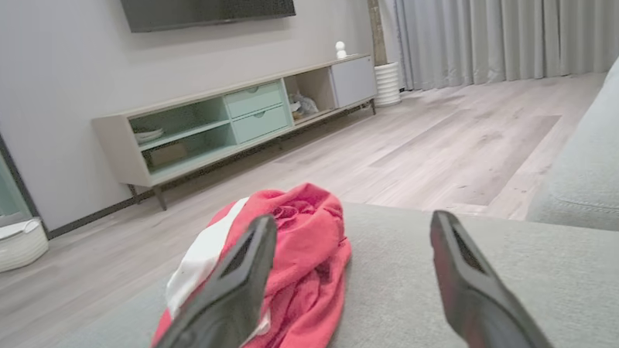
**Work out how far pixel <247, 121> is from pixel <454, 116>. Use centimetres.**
136

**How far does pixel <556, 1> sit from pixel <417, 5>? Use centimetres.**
122

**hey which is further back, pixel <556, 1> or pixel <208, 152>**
pixel <556, 1>

